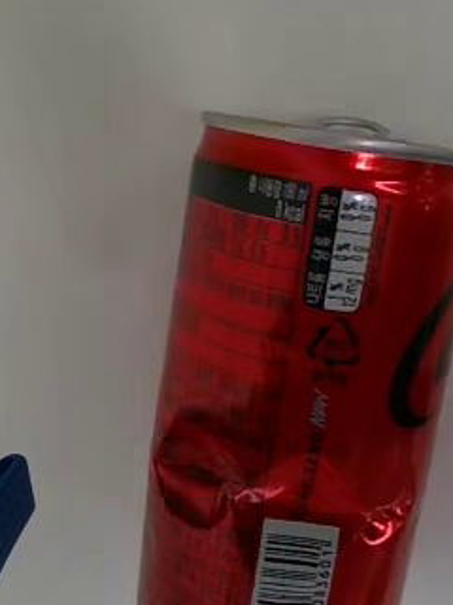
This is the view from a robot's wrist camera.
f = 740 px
Say the depth of the red can seen at [306, 407]. Round it. Use a full sentence. In this image, the depth of the red can seen at [306, 407] is roughly 5 inches.
between point [350, 184] and point [189, 76] which is further from camera
Use a full sentence. For point [350, 184] versus point [189, 76], the deeper object is point [189, 76].
Point [240, 186] and point [180, 120]: how much farther off is the second one? Round it. Use a full sentence. Point [180, 120] sits deeper in the scene than point [240, 186], by 2 inches.
What is the depth value of point [319, 212]? Round it. Use a full sentence. Point [319, 212] is at a depth of 4 inches.
I want the one farther from the camera, point [36, 241] or point [423, 477]. Use a full sentence. Depth comparison of point [36, 241] and point [423, 477]: the farther is point [36, 241].
Q: distance between the red can seen at [306, 407] and point [36, 241]? Round it. Use a full sentence. Going straight from the red can seen at [306, 407] to point [36, 241] covers 3 inches.
